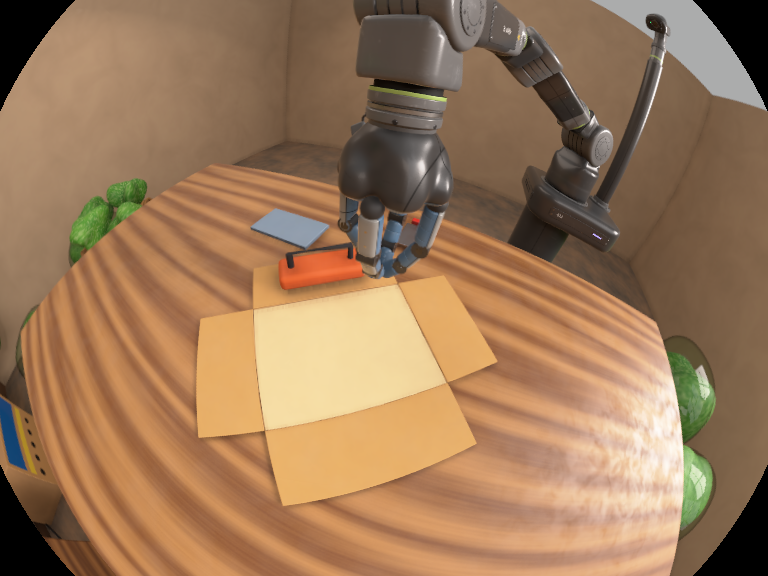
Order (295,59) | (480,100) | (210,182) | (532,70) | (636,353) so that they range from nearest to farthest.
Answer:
(532,70)
(636,353)
(210,182)
(480,100)
(295,59)

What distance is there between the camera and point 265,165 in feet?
7.82

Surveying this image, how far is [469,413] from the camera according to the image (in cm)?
26.9

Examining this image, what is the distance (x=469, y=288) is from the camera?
0.41 m

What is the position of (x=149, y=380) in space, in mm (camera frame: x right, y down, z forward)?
(-315, 124, 222)

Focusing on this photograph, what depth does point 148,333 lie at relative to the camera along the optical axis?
26.5 centimetres

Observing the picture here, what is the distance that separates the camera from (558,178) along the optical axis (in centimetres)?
51.6

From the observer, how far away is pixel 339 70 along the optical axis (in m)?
2.16

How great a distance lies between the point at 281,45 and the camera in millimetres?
1941

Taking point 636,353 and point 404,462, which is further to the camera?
point 636,353

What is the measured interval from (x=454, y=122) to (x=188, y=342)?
2843 mm

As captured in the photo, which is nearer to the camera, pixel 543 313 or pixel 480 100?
pixel 543 313

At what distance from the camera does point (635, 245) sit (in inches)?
80.25

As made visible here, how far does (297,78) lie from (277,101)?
0.40m

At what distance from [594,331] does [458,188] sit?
7.844 feet

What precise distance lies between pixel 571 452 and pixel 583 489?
6.3 centimetres

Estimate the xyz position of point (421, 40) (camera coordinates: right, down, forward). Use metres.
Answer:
(0.022, -0.143, 0.096)

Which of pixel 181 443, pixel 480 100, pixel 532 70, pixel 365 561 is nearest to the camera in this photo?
pixel 365 561

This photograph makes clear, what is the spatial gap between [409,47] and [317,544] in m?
0.40

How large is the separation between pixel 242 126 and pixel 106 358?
308.6 cm

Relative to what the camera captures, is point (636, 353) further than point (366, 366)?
Yes

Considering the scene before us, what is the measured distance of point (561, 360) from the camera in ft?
1.09

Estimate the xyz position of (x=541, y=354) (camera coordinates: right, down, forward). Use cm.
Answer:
(24.6, 10.4, 33.6)
